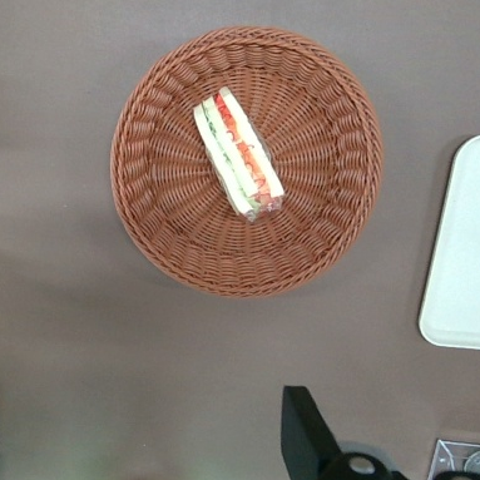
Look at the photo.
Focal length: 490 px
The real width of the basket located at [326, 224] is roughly 290 mm.
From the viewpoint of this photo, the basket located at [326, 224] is 563 mm away.
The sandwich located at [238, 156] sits 479 mm from the camera.
